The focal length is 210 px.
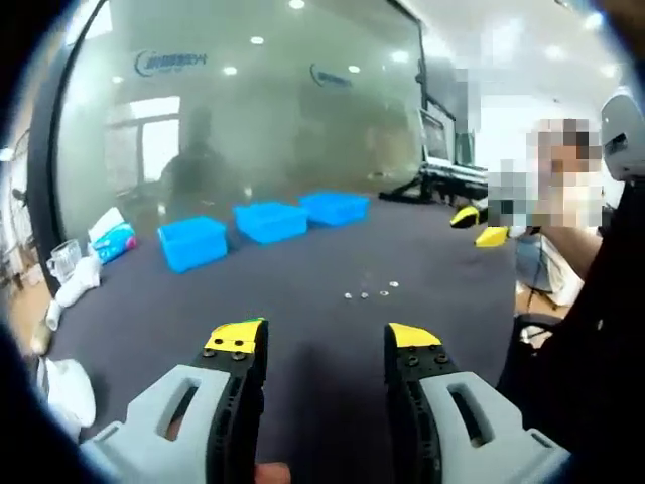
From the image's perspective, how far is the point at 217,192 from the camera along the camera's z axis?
57.2cm

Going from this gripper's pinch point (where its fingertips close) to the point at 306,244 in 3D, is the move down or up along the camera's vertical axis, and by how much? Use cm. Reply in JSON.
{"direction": "up", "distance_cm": 3.0}

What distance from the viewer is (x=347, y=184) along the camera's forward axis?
3.033ft

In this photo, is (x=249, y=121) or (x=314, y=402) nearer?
(x=314, y=402)

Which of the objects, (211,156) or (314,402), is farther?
(211,156)

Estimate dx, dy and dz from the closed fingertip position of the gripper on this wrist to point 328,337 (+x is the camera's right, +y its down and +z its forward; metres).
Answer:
(0.001, 0.047, 0.061)

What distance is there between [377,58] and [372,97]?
26.6 centimetres

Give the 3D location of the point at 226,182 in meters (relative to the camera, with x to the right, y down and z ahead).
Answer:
(-0.313, -0.157, 0.583)

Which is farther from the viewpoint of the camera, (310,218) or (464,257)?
(310,218)

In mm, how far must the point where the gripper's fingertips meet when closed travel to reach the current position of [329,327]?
86

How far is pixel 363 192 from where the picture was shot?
1.006 metres

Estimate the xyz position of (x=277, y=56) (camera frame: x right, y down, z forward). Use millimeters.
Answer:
(-182, -621, 545)

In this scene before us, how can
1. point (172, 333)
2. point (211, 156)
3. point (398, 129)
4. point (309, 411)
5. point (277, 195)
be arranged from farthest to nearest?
point (398, 129), point (277, 195), point (211, 156), point (172, 333), point (309, 411)

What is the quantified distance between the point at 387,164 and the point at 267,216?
79.9cm

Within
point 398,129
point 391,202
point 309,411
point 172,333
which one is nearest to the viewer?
point 309,411

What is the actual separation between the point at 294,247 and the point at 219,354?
0.331m

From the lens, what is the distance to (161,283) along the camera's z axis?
254 mm

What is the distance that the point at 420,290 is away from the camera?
248 millimetres

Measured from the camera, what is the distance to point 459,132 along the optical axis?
48.64 inches

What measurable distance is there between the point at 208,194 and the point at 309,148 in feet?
1.316

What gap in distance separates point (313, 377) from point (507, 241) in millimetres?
504

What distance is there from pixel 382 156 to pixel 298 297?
0.977 metres

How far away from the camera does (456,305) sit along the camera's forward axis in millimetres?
212

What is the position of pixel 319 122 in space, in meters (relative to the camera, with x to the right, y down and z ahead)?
(-0.037, -0.428, 0.747)

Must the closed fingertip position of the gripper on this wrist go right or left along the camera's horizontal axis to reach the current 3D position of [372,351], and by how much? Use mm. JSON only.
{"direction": "right", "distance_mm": 40}

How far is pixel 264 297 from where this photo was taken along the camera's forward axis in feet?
0.806

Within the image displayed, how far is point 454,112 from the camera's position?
82.8 centimetres
